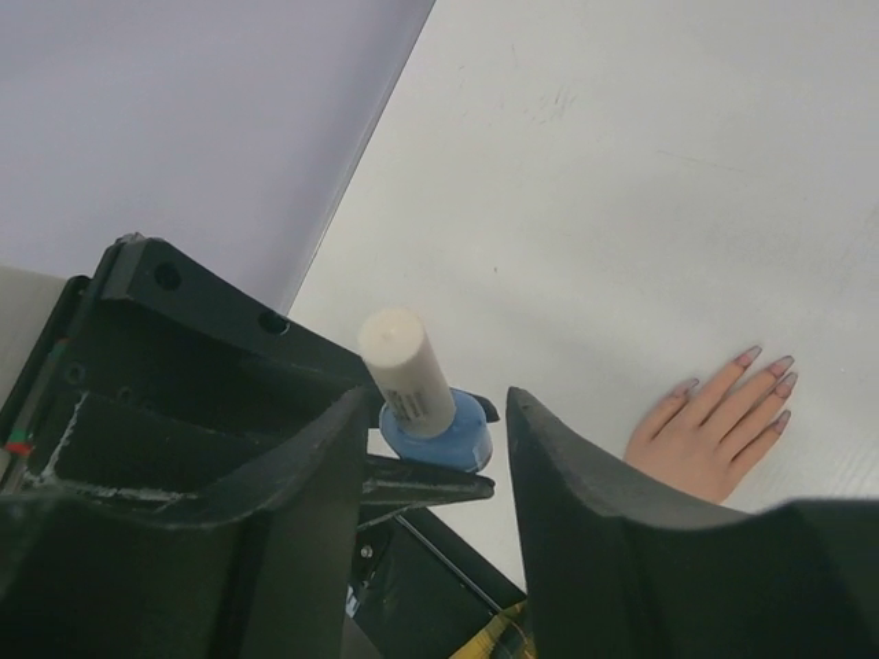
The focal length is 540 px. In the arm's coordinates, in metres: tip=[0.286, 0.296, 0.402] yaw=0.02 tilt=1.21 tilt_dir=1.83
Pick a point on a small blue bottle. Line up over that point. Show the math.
Small blue bottle: pixel (431, 422)
Spot straight below the gripper: (436, 399)
Error right in the picture ~ 0.002 m
Error up in the picture ~ -0.006 m
Picture right, in the arm's axes = (cos(yaw), sin(yaw)) = (cos(0.02), sin(0.02)) = (1.000, 0.020)
Picture up, in the arm's axes = (-sin(yaw), cos(yaw)) = (-0.020, 1.000)
Move = error right * picture right + error up * picture up = 0.002 * (1.000, 0.020) + (-0.006) * (-0.020, 1.000) = (0.002, -0.006) m
Goal = tip + move = (0.286, 0.296) + (0.002, -0.006) = (0.288, 0.290) m
Distance to move = sqrt(0.002**2 + (-0.006)**2) = 0.006 m
Lined up already (within 0.02 m)? 0.006 < 0.02, so yes
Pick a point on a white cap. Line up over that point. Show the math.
White cap: pixel (398, 356)
Spot straight below the gripper: (436, 399)
Error right in the picture ~ 0.015 m, ignoring height (the point only appears left of the landing spot because of the viewpoint)
Error up in the picture ~ 0.004 m
Picture right, in the arm's axes = (cos(yaw), sin(yaw)) = (cos(0.02), sin(0.02)) = (1.000, 0.020)
Picture up, in the arm's axes = (-sin(yaw), cos(yaw)) = (-0.020, 1.000)
Move = error right * picture right + error up * picture up = 0.015 * (1.000, 0.020) + 0.004 * (-0.020, 1.000) = (0.015, 0.004) m
Goal = tip + move = (0.286, 0.296) + (0.015, 0.004) = (0.301, 0.300) m
Distance to move = sqrt(0.015**2 + 0.004**2) = 0.016 m
Lined up already (within 0.02 m)? 0.016 < 0.02, so yes
